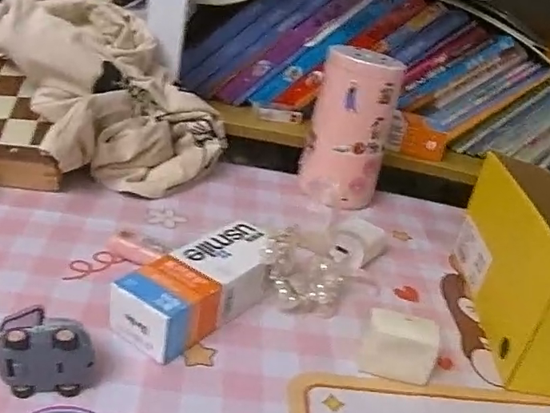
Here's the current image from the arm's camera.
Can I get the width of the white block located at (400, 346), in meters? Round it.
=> Roughly 0.05 m.
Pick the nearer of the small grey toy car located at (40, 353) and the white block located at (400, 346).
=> The small grey toy car is nearer.
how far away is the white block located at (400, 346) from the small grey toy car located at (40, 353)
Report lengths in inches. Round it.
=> It comes to 9 in.
